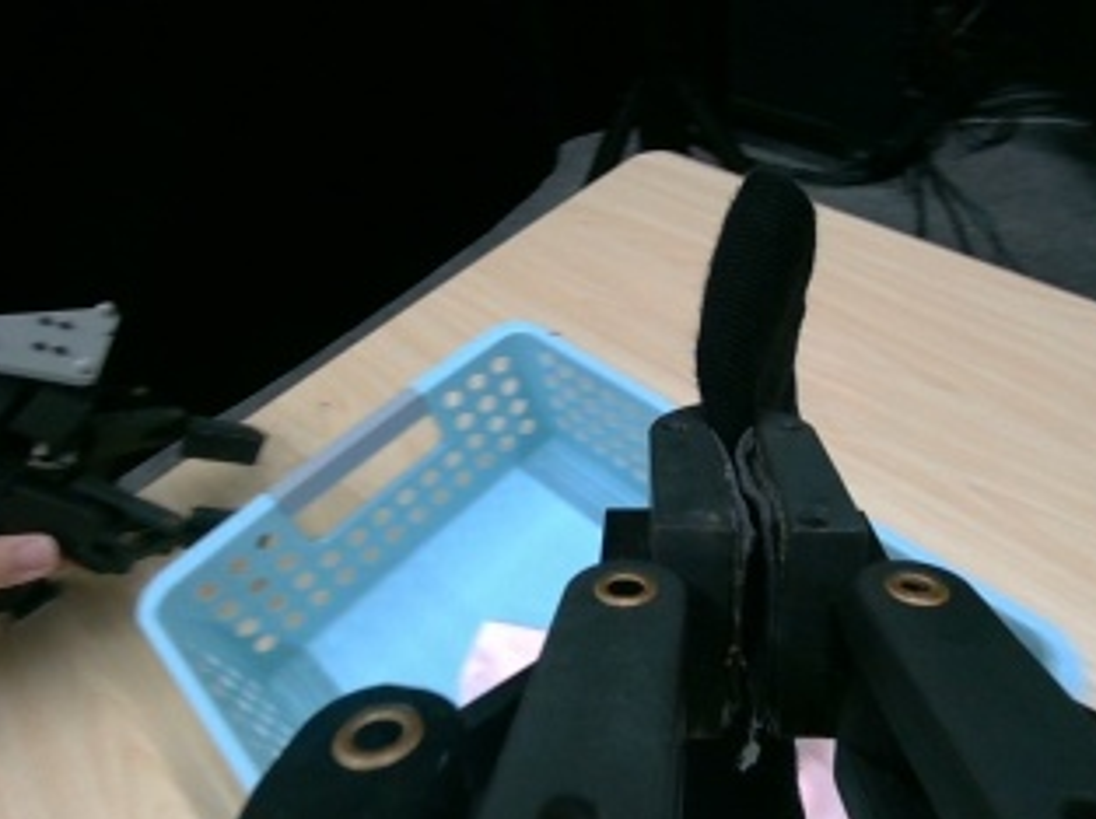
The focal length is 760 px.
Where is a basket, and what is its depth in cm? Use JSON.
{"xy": [327, 603], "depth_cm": 36.5}
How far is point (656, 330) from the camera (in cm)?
49.4
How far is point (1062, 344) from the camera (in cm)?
44.2
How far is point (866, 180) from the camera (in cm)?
166.4
